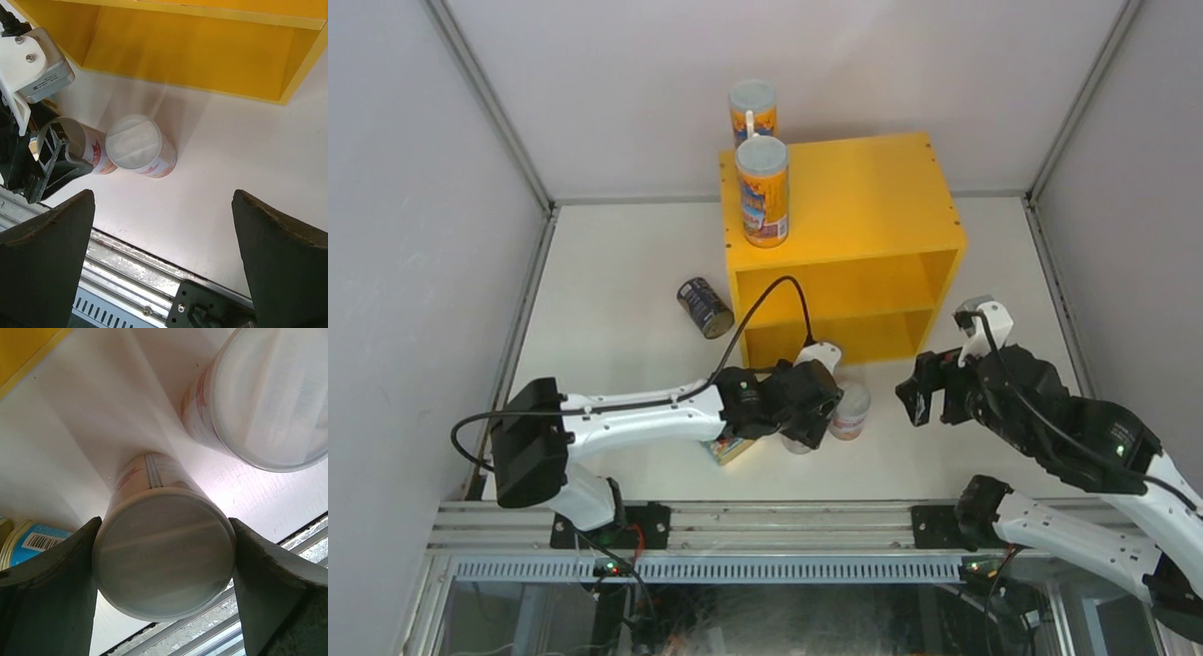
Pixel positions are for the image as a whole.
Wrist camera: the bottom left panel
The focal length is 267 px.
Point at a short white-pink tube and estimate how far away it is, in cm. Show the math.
Location: (164, 557)
Endpoints: (101, 593), (208, 498)
Apparent span = sqrt((208 - 101)**2 + (593 - 498)**2) = 143 px
Real span ~ 6.3 cm
Distance = focal length * real span / apparent span = 267 * 6.3 / 143 = 11.8 cm
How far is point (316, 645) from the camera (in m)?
0.066
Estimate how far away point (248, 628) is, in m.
0.116
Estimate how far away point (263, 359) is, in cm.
10.2
